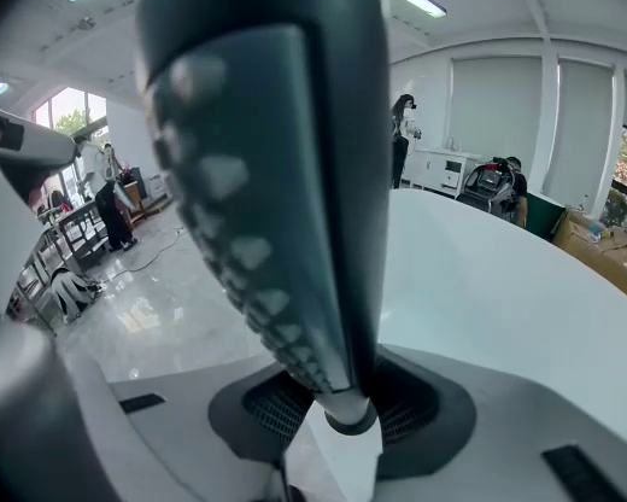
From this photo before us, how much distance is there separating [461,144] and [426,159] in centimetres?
88.4

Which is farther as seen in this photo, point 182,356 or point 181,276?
point 181,276

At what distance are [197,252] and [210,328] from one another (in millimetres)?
1104

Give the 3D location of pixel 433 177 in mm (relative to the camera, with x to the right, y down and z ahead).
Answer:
(2205, -1394, 2845)

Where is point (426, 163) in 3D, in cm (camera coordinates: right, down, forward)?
(210.9, -170.4, 290.1)

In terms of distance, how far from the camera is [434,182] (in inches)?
112.51

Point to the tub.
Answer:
(519, 305)

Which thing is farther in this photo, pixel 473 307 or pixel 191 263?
pixel 191 263

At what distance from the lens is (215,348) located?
2.927 feet

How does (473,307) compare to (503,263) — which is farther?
(473,307)

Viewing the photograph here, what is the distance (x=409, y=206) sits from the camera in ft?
2.422

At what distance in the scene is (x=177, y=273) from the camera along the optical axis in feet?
5.030

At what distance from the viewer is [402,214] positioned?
748 millimetres

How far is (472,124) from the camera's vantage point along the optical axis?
227.1 cm

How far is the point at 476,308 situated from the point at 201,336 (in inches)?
55.14

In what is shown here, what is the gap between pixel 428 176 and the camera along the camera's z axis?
294.4 centimetres

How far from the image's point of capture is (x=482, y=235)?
48.2cm

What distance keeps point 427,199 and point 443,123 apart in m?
3.825
